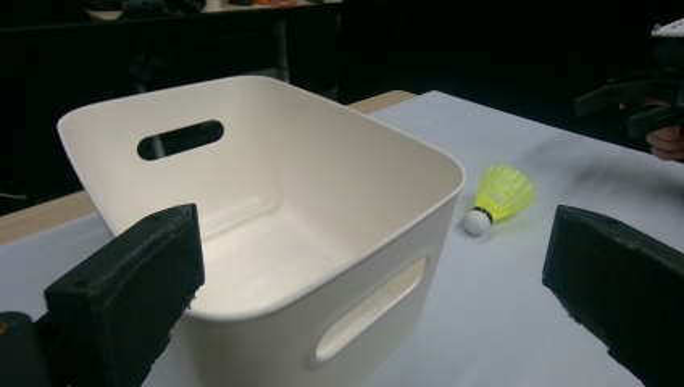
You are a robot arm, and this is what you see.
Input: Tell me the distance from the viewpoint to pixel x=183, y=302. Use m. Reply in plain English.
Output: Seen from the camera, pixel x=183, y=302 lies at a depth of 0.077 meters.
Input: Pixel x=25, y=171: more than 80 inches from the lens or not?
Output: No.
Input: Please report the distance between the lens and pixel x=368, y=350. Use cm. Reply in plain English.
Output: Looking through the camera, pixel x=368, y=350 is about 21.8 centimeters away.
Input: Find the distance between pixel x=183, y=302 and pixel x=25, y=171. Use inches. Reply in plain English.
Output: The real-world distance between pixel x=183, y=302 and pixel x=25, y=171 is approximately 65.5 inches.
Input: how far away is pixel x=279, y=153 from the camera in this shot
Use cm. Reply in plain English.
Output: From the lens, pixel x=279, y=153 is about 38.0 centimeters away.
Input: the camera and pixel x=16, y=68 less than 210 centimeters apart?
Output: Yes.
